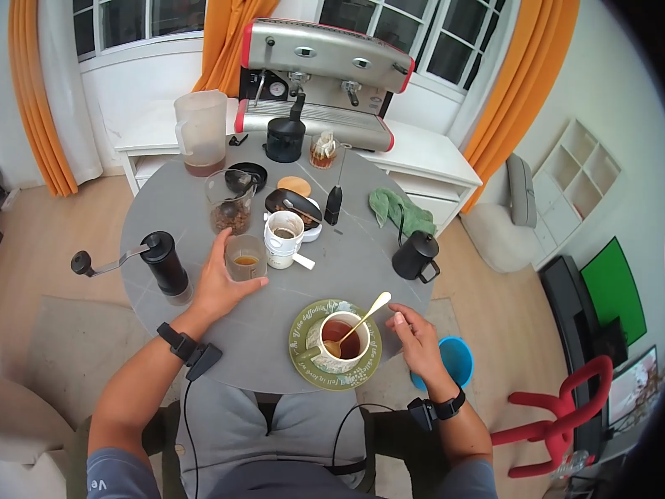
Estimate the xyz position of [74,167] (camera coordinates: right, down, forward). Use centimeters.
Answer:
(-156.6, -53.0, 90.3)

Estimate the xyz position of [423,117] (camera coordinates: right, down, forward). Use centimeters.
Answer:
(61.1, -83.4, 141.8)

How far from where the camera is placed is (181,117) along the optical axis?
450 millimetres

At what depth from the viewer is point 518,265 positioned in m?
1.669

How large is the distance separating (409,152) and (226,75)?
3.153 ft

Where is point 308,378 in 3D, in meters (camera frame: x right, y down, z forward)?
(-0.032, 0.204, 0.369)

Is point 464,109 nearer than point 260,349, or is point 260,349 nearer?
point 260,349

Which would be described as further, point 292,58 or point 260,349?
point 292,58

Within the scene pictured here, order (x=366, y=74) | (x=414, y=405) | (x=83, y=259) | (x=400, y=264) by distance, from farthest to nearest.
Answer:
1. (x=366, y=74)
2. (x=400, y=264)
3. (x=414, y=405)
4. (x=83, y=259)

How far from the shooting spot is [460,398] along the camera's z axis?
0.342 metres

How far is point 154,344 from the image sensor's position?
0.896 feet

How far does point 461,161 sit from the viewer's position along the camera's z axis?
128.8 centimetres

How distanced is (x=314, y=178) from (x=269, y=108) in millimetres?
386

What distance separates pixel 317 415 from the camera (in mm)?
467

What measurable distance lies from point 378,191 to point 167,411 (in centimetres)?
79.8

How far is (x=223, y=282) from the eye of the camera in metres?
0.362

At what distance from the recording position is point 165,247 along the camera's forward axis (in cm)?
29.3

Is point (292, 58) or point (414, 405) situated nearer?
point (414, 405)

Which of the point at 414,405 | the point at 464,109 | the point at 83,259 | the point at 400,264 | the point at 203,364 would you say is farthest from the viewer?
the point at 464,109

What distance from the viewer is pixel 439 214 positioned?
1.415 m

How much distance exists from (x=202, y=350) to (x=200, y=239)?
24.0 centimetres

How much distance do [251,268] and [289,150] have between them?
1.400 feet

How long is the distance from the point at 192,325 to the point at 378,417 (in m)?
0.592
